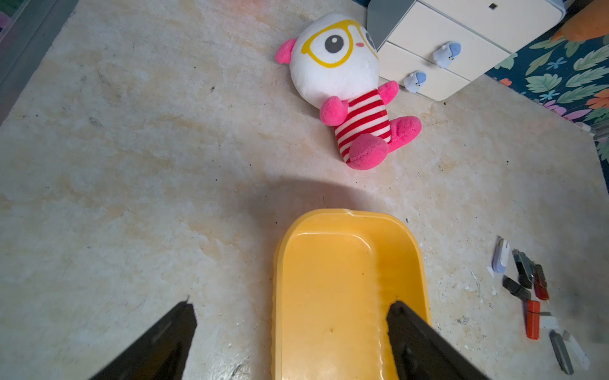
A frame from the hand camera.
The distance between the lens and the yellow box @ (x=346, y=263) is 10.6 inches.
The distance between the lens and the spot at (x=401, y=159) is 13.5 inches.
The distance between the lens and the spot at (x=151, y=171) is 9.1 inches.
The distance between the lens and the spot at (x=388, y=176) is 12.8 inches.
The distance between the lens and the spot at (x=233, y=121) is 10.7 inches.
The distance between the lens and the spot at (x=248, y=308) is 9.0 inches.
